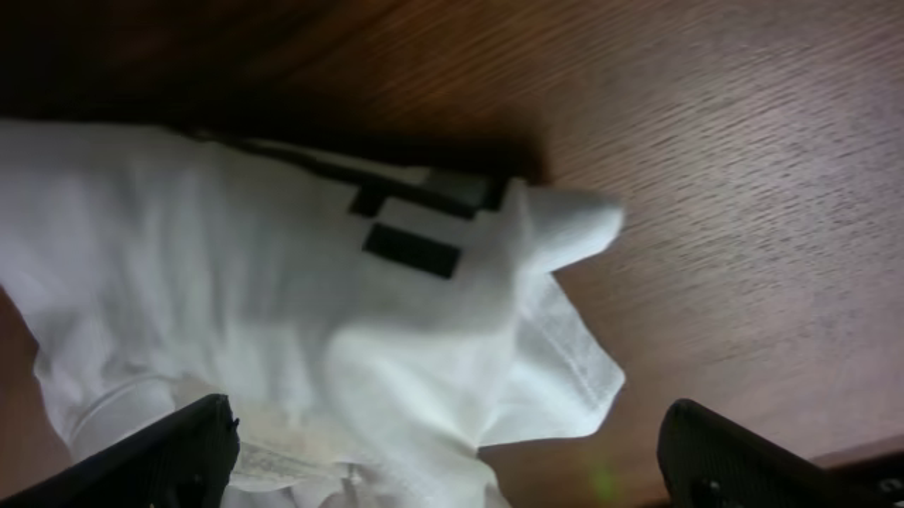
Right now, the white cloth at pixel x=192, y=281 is 3.5in from the gripper tips.
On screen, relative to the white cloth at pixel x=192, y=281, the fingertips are lower.
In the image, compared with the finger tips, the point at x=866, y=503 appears lower.
